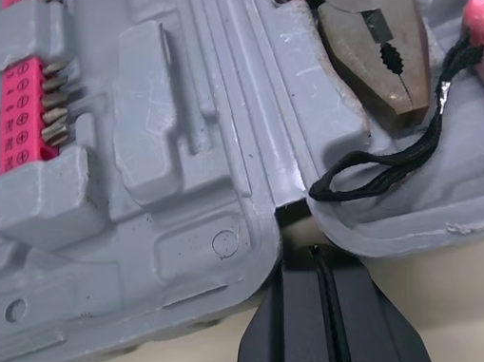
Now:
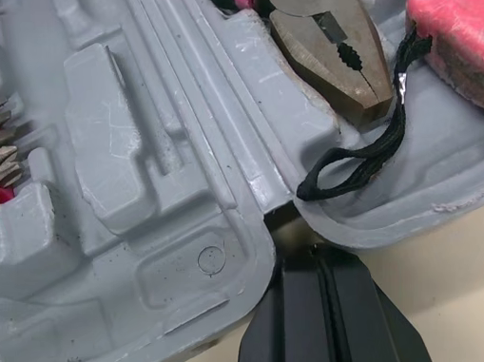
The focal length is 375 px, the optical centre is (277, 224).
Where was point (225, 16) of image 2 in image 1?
[276, 4]
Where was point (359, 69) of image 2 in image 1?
[399, 73]
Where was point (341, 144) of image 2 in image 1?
[369, 148]
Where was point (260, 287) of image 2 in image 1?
[259, 278]
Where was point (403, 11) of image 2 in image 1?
[461, 16]
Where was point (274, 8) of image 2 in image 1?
[324, 0]
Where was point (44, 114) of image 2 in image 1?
[97, 82]
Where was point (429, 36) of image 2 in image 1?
[481, 45]
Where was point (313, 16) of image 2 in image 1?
[362, 13]
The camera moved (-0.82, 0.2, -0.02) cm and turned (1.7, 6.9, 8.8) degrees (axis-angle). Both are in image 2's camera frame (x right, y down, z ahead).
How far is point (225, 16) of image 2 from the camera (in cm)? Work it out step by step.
In image 1: (276, 4)
Lens distortion: small
With the camera's turn undone = (276, 4) rotated by (-1.7, -6.9, -8.8) degrees = (198, 22)
Shift in x = 198 − 225 = -27 px
Pixels from centre = 198 − 277 = -79 px
Depth = (focal length × move right − pixels from centre × move ahead) / shift = (375 × (-0.82) − (-79) × (-0.02)) / (-27) = (-307.5 − 1.58) / (-27) = -309.08 / (-27) = 11.4 cm
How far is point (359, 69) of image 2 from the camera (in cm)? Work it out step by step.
In image 1: (399, 73)
Lens distortion: small
With the camera's turn undone = (399, 73) rotated by (-1.7, -6.9, -8.8) degrees = (327, 77)
Shift in x = 327 − 359 = -32 px
Pixels from centre = 327 − 277 = 50 px
Depth = (focal length × move right − pixels from centre × move ahead) / shift = (375 × (-0.82) − 50 × (-0.02)) / (-32) = (-307.5 − (-1)) / (-32) = -306.5 / (-32) = 9.6 cm
